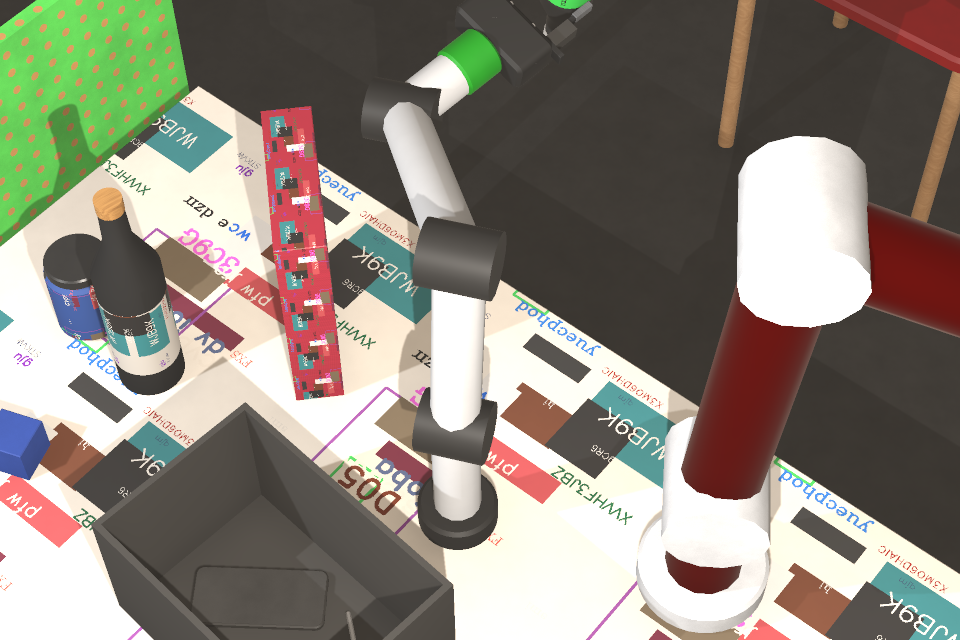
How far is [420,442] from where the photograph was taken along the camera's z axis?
6.007 ft

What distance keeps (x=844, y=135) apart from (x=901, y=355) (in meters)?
0.481

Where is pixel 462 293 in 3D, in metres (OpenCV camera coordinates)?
(-0.016, -0.024, 1.668)

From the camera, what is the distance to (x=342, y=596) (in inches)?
76.21

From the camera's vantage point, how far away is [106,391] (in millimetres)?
2095

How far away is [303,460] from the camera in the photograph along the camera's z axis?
1839mm

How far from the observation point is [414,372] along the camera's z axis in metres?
2.108

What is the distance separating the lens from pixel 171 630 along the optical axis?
1821mm

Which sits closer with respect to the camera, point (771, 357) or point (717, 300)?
point (771, 357)

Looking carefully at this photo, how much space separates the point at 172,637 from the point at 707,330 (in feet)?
4.626

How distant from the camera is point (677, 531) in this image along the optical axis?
176.9 centimetres

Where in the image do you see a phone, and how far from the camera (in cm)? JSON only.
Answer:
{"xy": [260, 598], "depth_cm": 192.6}

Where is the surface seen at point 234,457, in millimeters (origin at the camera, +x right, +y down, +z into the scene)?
(-255, 143, 1917)

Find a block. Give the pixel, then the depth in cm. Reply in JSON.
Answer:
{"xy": [21, 444], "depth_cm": 199.5}

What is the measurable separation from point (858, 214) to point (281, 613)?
78.9cm

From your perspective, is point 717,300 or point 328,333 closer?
point 328,333

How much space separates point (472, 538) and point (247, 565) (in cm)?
24.1

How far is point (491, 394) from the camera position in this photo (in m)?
2.089

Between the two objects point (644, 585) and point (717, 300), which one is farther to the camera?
point (717, 300)
